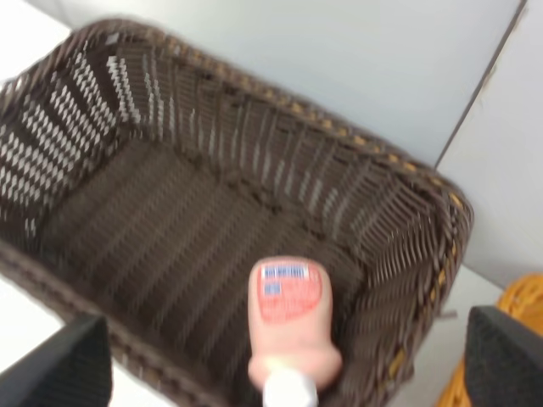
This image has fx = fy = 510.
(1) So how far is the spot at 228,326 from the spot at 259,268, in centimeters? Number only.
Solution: 5.0
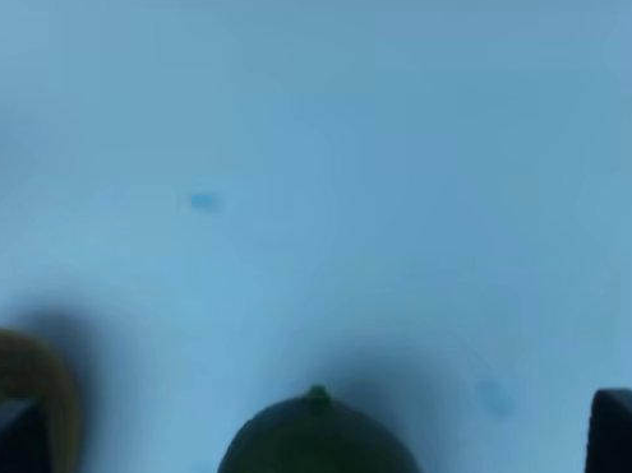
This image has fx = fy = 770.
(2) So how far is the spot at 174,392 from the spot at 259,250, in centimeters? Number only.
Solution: 5.4
